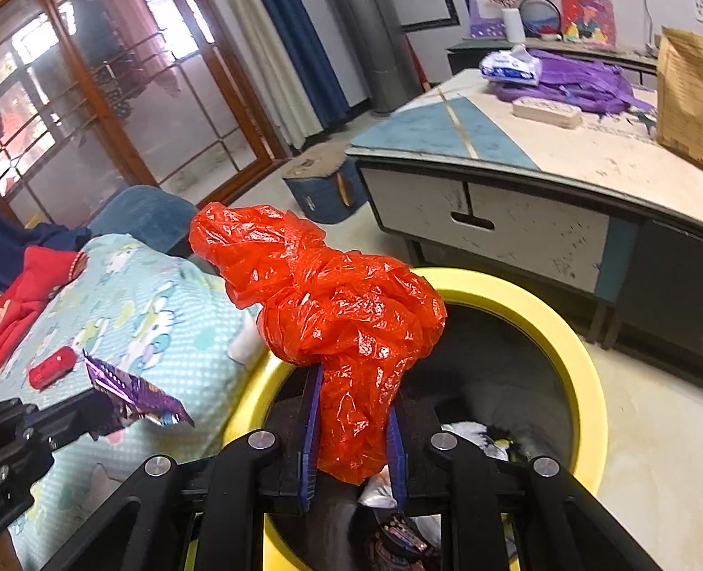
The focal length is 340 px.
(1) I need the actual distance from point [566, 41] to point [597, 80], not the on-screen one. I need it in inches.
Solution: Around 40.9 inches.
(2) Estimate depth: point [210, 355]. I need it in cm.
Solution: Around 23.1 centimeters.
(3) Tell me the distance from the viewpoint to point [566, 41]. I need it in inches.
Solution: Around 43.9 inches.
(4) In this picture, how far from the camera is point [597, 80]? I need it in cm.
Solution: Around 55.1 centimeters.
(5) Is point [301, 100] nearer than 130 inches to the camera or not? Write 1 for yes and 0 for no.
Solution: 1
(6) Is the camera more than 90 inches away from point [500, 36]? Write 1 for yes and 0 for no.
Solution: 0
